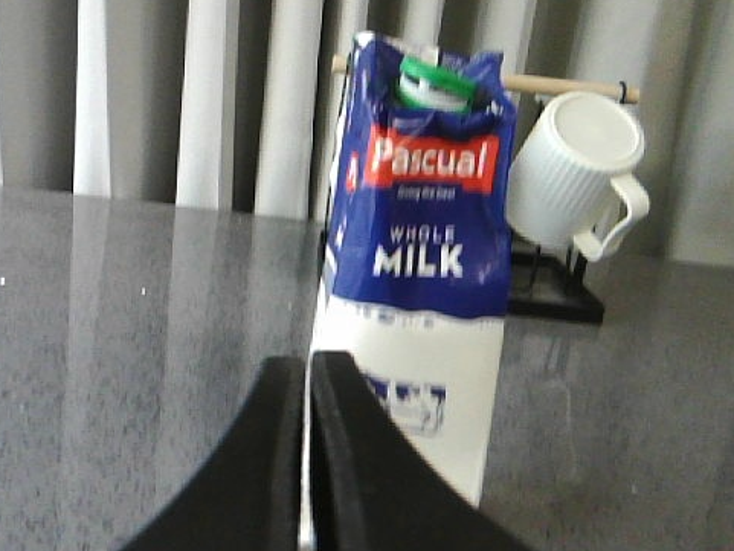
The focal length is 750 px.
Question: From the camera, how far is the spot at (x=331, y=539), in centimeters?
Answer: about 7.9cm

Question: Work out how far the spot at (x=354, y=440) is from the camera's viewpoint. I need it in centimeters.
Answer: about 8.7cm

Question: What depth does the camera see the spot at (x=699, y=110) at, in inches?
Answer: about 30.6in

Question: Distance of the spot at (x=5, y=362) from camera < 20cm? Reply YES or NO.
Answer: NO

